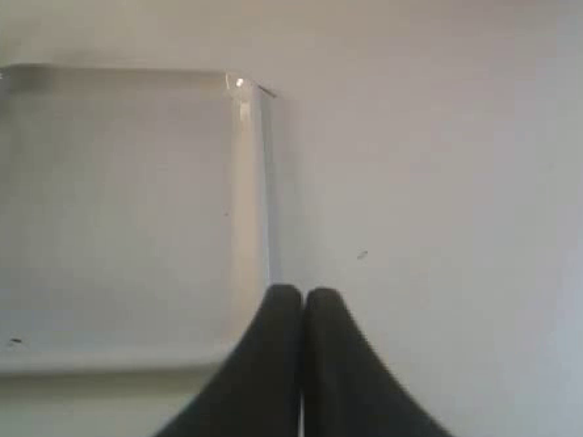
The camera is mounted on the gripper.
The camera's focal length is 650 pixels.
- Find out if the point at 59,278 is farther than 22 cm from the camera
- Yes
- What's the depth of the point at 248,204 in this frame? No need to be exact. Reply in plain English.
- From the lens, the point at 248,204 is about 39 cm away.
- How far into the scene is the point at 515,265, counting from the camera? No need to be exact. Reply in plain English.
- From the lens, the point at 515,265 is about 36 cm away.
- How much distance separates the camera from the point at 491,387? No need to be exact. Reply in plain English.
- The point at 491,387 appears at a camera distance of 30 cm.
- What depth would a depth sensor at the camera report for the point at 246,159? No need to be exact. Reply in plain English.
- The photo places the point at 246,159 at a depth of 43 cm.
